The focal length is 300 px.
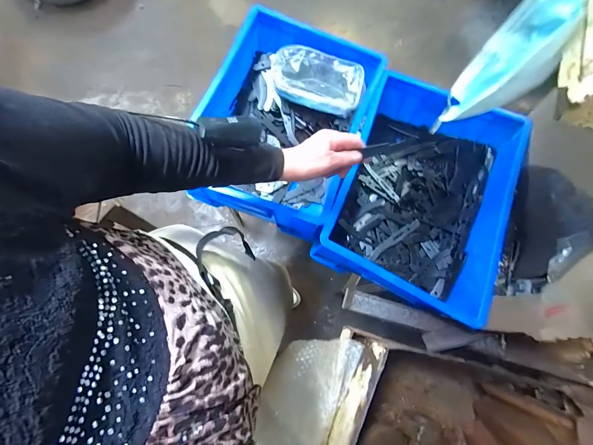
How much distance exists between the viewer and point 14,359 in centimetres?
12.3

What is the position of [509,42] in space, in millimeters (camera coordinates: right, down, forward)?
(253, -214, 355)

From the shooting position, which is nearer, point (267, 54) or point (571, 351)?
point (571, 351)

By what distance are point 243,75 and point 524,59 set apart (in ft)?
1.71

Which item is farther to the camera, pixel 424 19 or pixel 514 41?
pixel 424 19

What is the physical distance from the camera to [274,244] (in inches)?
50.41

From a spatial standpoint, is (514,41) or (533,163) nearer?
(514,41)

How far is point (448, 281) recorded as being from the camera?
0.58 metres

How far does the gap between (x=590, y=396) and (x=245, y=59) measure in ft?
2.63

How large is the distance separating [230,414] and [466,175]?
0.63 metres

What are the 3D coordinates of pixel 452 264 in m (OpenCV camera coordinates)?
(0.306, 0.082, 0.587)

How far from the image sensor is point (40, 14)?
152.4cm

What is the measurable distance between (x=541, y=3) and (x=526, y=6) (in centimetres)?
1.6

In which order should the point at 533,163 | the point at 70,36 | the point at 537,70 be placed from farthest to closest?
the point at 70,36, the point at 533,163, the point at 537,70

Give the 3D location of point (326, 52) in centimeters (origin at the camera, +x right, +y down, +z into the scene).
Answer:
(6.6, -37.3, 65.5)

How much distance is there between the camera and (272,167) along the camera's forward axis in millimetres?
391

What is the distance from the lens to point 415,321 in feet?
1.76

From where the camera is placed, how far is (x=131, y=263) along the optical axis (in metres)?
0.20

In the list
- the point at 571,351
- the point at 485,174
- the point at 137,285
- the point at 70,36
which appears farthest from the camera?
the point at 70,36

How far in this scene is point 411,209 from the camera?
0.61 m

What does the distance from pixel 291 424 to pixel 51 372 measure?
45.5cm

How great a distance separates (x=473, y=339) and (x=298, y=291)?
784mm

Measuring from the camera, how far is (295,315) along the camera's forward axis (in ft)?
4.05
